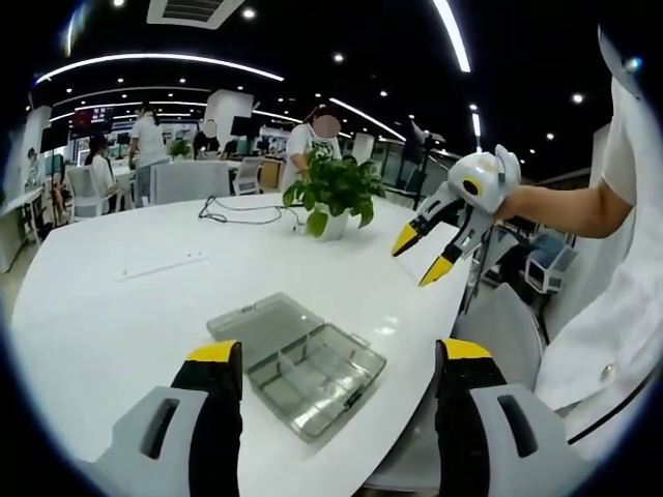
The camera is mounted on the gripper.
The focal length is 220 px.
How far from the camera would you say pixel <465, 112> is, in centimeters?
Approx. 316.5 cm

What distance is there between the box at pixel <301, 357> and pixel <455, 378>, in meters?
Approx. 0.275 m

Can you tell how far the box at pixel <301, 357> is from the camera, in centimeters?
Approx. 30.0 cm

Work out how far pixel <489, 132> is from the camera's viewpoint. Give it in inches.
Approx. 134.4 in

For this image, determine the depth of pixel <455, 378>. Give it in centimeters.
Approx. 7.1 cm

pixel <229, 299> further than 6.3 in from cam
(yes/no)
Yes

